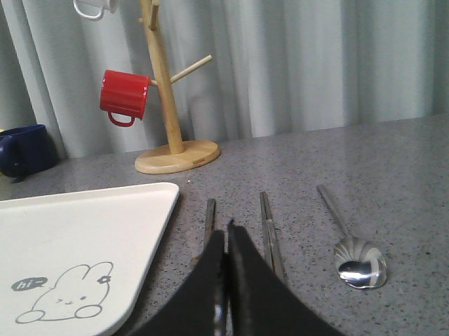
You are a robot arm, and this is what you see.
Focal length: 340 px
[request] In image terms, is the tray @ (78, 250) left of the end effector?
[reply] Yes
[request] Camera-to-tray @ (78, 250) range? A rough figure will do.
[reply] 355 millimeters
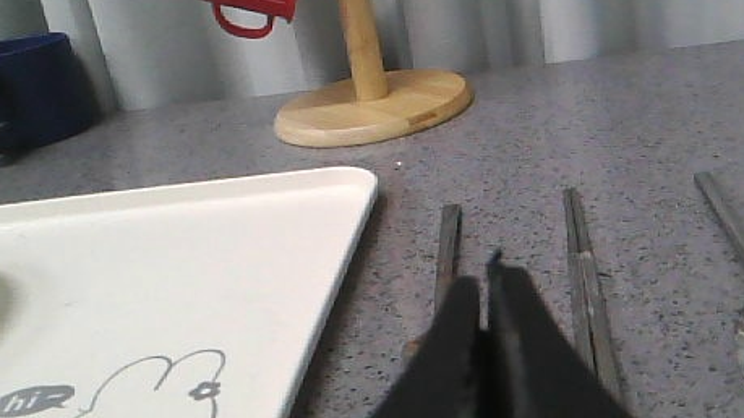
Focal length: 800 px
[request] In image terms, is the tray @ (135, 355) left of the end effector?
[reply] Yes
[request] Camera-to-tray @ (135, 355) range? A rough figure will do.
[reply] 333 millimeters
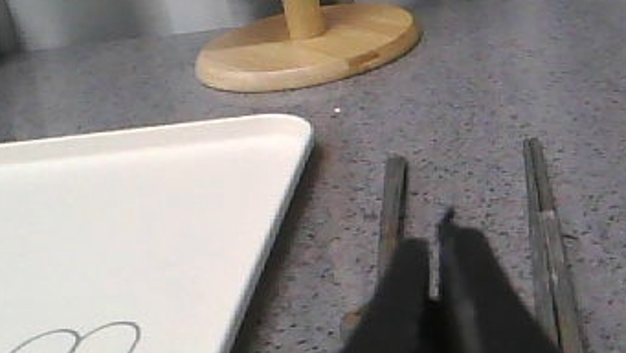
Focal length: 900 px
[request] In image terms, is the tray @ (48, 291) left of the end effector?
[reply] Yes
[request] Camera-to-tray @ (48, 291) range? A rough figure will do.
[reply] 356 millimeters
